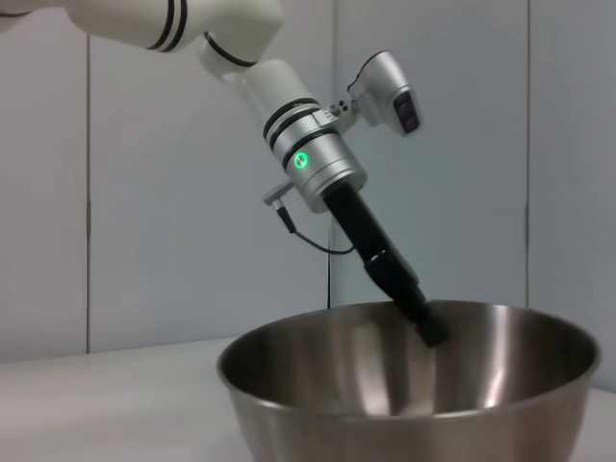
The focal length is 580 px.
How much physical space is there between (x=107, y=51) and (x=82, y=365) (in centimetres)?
40.8

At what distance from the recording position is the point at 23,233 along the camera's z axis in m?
0.739

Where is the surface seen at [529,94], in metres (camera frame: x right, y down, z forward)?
(0.261, -0.167, 0.713)

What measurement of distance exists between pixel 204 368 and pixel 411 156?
42.1cm

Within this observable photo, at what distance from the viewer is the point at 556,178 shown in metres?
0.701

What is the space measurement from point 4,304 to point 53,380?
0.134m

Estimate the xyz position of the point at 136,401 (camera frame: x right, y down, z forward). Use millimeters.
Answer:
(-183, 174, 602)

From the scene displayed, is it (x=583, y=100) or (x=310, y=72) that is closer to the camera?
(x=583, y=100)

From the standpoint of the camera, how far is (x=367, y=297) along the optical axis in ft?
3.062

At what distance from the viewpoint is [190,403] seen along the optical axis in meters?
0.598

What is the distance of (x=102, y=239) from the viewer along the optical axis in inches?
30.95

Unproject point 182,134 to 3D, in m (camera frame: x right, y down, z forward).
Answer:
(-0.188, -0.140, 0.832)

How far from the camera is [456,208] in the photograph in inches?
31.98

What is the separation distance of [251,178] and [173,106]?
0.155 m

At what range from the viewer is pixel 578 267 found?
68.6cm

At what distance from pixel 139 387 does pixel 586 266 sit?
52.6 centimetres

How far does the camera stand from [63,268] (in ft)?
2.508

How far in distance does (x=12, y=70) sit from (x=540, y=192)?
2.184 ft

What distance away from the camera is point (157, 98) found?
812 millimetres

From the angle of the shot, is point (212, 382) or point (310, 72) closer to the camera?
point (212, 382)
